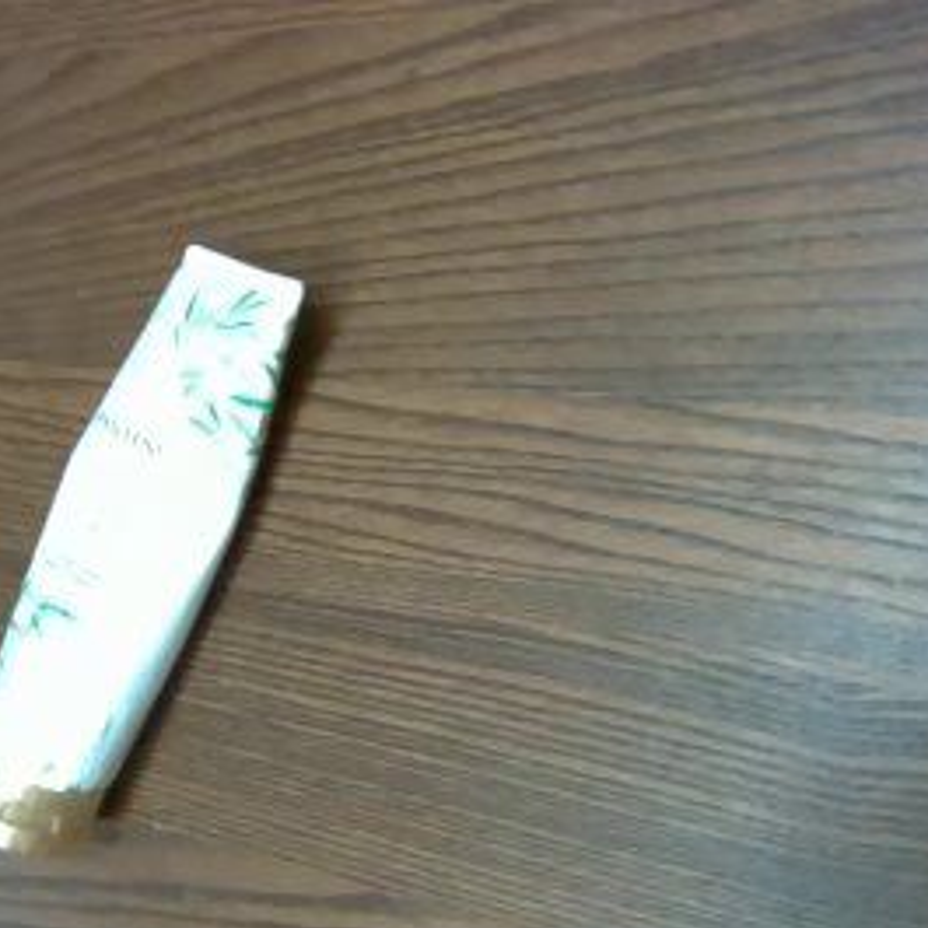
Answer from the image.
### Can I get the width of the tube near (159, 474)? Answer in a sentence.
The tube near (159, 474) is approximately 6.0 centimetres in width.

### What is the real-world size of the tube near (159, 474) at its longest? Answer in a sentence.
Physically, the tube near (159, 474) is about 21.0 centimetres in length.

